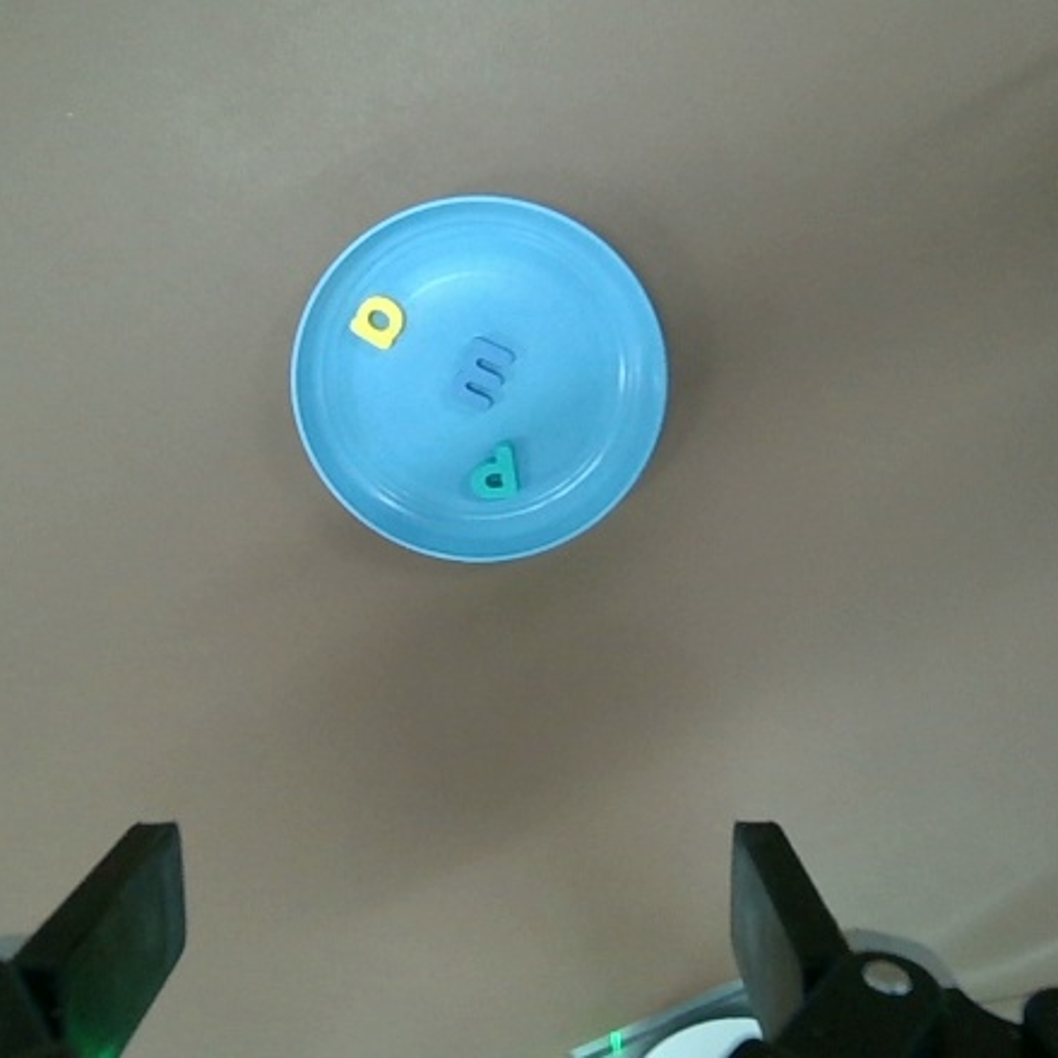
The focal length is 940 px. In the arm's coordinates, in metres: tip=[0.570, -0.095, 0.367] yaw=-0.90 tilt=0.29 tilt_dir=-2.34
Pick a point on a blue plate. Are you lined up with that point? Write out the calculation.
Blue plate: pixel (482, 354)
Spot straight below the gripper: (472, 362)
Gap right in the image ≈ 0.005 m
Gap up in the image ≈ 0.003 m
Image right, in the arm's axes = (cos(yaw), sin(yaw)) = (cos(-0.90), sin(-0.90)) = (0.622, -0.783)
Image up, in the arm's axes = (-sin(yaw), cos(yaw)) = (0.783, 0.622)
Move = gap right · image right + gap up · image up = 0.005 · (0.622, -0.783) + 0.003 · (0.783, 0.622) = (0.005, -0.002) m
Target = tip + move = (0.570, -0.095) + (0.005, -0.002) = (0.575, -0.097) m
Length of the move = √(0.005² + (-0.002)²) = 0.005 m
Lined up (within 0.02 m)? 0.005 < 0.02, so yes
